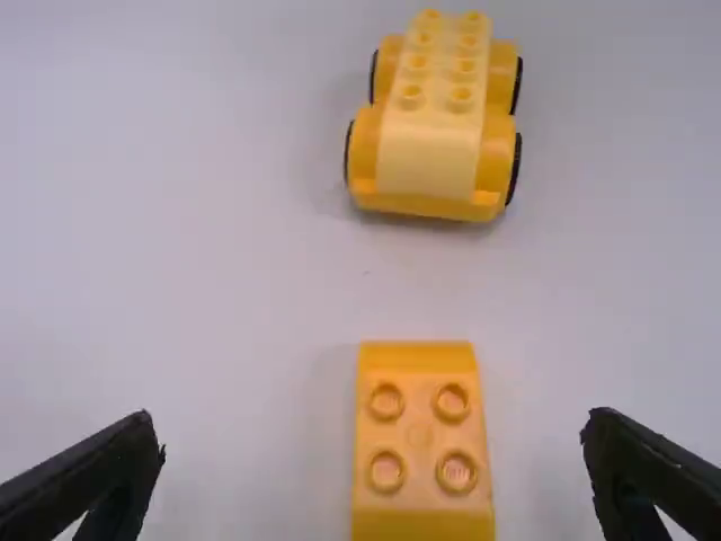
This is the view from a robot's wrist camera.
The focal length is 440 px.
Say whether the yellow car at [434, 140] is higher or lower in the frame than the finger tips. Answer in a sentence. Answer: The yellow car at [434, 140] is higher in the frame.
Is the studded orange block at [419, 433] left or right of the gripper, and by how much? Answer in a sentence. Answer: The arm's lateral step to align the jaws with the studded orange block at [419, 433] is 1.1cm to the right.
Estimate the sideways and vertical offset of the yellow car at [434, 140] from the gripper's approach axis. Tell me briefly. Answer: Go 2.0cm to the right and 5.0cm up.
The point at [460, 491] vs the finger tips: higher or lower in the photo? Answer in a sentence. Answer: In the photo, the point at [460, 491] appears lower than the finger tips.
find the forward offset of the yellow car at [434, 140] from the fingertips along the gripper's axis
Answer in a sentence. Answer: Along where the gripper points, the separation between its tips and the yellow car at [434, 140] is 7.2cm.
